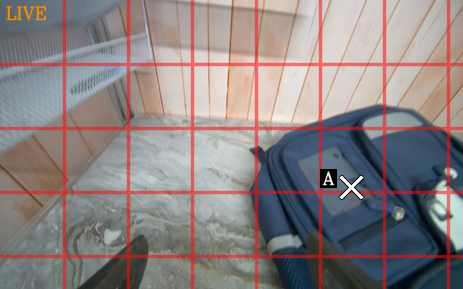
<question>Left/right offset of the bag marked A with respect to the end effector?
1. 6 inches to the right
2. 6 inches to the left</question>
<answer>1</answer>
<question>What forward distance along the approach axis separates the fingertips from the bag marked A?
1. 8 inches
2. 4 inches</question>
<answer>2</answer>
